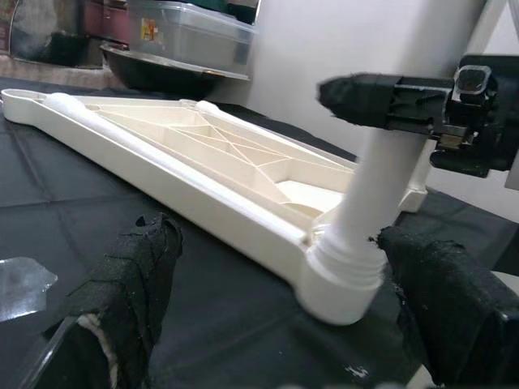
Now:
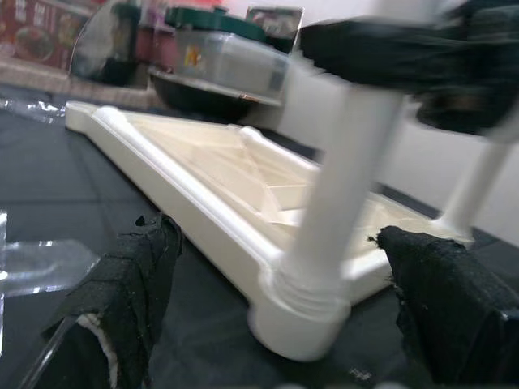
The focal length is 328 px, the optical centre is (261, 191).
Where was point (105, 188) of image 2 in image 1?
[59, 188]
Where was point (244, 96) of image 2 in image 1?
[208, 72]
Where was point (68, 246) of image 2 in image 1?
[19, 263]
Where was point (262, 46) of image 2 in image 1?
[223, 17]
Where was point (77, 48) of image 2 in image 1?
[15, 23]
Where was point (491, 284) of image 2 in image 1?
on the gripper
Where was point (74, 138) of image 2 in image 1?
[18, 130]
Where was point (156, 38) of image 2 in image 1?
[106, 10]
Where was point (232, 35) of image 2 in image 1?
[189, 5]
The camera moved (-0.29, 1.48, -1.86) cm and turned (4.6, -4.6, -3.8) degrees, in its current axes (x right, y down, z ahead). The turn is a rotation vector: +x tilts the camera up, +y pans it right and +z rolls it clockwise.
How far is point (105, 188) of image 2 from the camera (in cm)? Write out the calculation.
In image 1: (59, 188)
Lens distortion: small
Without the rotation = (59, 188) rotated by (-4.6, 4.6, 3.8) degrees = (93, 202)
Disparity in y = 202 - 188 = 14 px
Pixels from centre = 202 - 191 = 11 px
Depth = (focal length * move down - pixels from centre * move ahead) / disparity = (328 * 1.48 - 11 * (-1.86)) / 14 = (485.44 - (-20.46)) / 14 = 505.9 / 14 = 36.1 cm
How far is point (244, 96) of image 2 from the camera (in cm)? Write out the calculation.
In image 1: (208, 72)
Lens distortion: small
Without the rotation = (208, 72) rotated by (-4.6, 4.6, 3.8) degrees = (243, 100)
Disparity in y = 100 - 96 = 4 px, too small to triangulate
Depth ~ 89.7 cm
